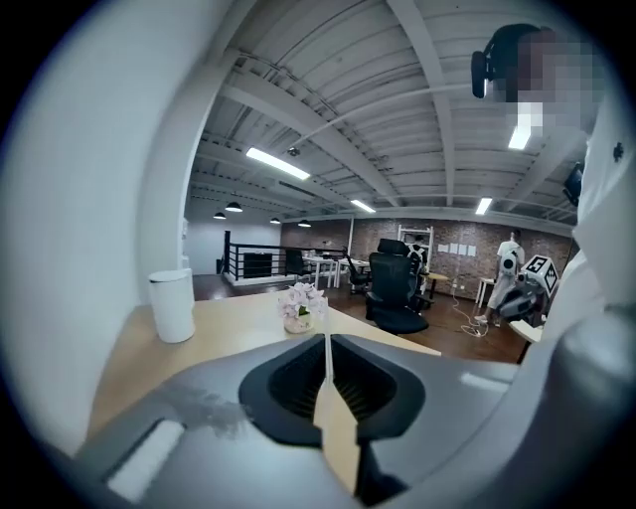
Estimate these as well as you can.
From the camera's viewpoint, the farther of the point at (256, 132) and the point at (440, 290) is the point at (440, 290).
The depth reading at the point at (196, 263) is 3.87 m.
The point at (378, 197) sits 4.00 m from the camera.
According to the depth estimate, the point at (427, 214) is 3.87 m from the camera.
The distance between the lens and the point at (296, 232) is 6.17 m.
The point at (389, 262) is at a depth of 1.49 m.
